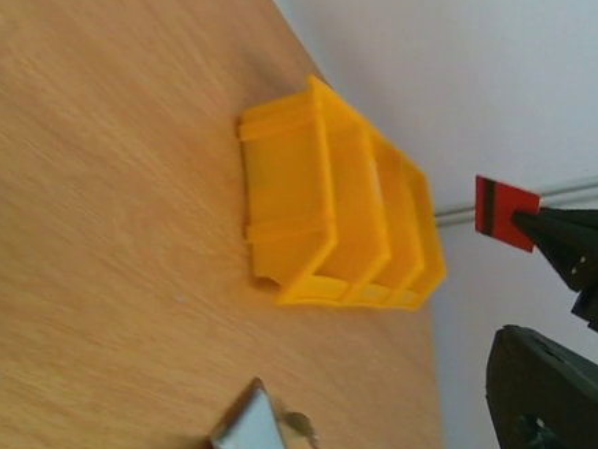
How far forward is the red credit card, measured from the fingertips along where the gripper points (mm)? approx. 336 millimetres
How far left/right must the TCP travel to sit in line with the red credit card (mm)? right by 233 millimetres
